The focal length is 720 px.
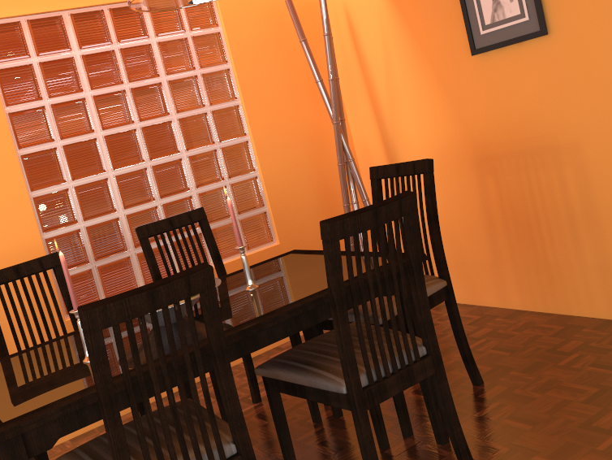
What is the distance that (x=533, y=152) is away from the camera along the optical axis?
2.89 m

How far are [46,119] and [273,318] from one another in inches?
63.9

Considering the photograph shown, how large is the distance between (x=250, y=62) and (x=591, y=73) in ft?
5.06

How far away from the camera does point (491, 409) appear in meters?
2.34

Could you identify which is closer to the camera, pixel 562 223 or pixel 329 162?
pixel 562 223

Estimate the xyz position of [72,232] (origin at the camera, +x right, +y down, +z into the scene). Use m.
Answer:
(-0.97, 0.01, 2.95)

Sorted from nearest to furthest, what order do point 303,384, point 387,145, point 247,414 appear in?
point 303,384
point 247,414
point 387,145

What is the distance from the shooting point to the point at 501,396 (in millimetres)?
2411

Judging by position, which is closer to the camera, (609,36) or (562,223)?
(609,36)

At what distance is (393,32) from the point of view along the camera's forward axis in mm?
3308

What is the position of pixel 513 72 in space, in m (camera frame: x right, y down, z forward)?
(0.81, -0.62, 2.85)

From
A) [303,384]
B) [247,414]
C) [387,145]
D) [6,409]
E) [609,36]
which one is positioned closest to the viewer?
[6,409]

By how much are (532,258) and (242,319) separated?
5.37 ft

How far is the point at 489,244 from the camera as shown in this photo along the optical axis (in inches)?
127

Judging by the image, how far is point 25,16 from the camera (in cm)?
286

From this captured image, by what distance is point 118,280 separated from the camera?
3070 mm

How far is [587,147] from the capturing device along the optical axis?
270cm

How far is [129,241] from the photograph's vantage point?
310 centimetres

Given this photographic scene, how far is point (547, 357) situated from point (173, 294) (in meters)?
1.69

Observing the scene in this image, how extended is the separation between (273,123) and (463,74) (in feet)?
3.10

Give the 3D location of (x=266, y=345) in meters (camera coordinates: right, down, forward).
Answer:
(-0.10, 0.29, 1.84)

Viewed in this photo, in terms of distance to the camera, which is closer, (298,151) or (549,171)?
(549,171)

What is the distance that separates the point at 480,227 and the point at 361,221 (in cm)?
170
